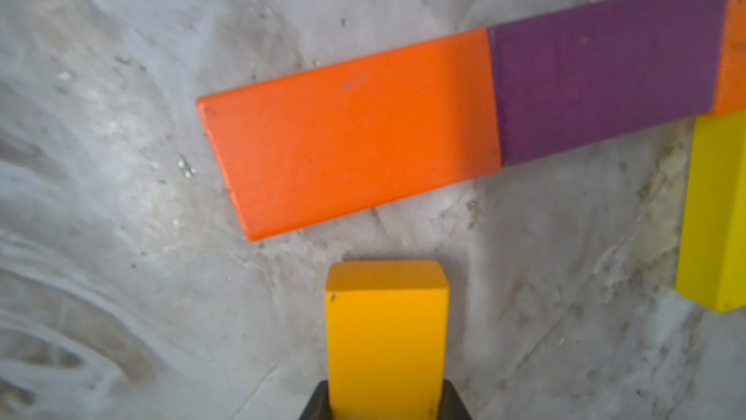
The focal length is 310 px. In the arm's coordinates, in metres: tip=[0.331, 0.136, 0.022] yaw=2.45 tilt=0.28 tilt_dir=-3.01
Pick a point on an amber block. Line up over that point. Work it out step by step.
Amber block: at (386, 352)
Where the gripper would land: (387, 397)
Error right in the image ≈ -0.003 m
Error up in the image ≈ 0.024 m
Image right, in the arm's axes = (cos(yaw), sin(yaw)) = (cos(2.45), sin(2.45)) = (-0.770, 0.638)
Image up, in the arm's axes = (-sin(yaw), cos(yaw)) = (-0.638, -0.770)
Move = error right * image right + error up * image up = -0.003 * (-0.770, 0.638) + 0.024 * (-0.638, -0.770) = (-0.013, -0.020) m
Target = tip + move = (0.331, 0.136) + (-0.013, -0.020) = (0.318, 0.116) m
Distance to move = sqrt((-0.013)^2 + (-0.020)^2) = 0.024 m
Lined up already (within 0.02 m)? 0.024 >= 0.02, so no
